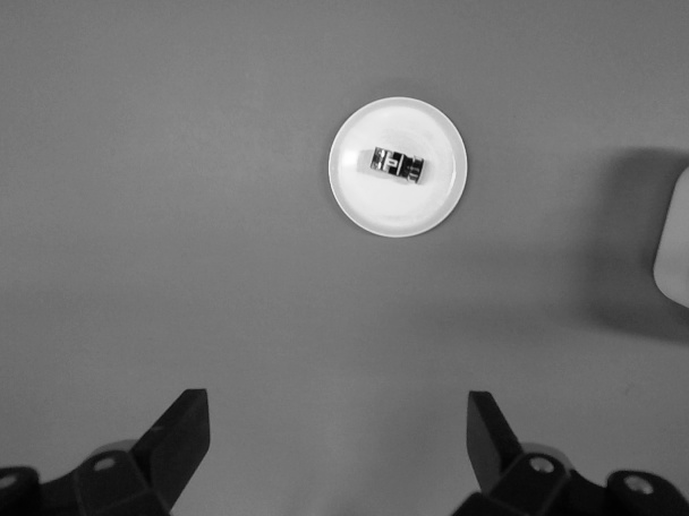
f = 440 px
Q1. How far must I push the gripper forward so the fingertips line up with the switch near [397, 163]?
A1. Approximately 0.418 meters.

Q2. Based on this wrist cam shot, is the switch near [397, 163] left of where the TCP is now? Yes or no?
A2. No.

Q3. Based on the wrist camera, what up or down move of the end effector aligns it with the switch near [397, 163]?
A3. Up 0.137 meters.

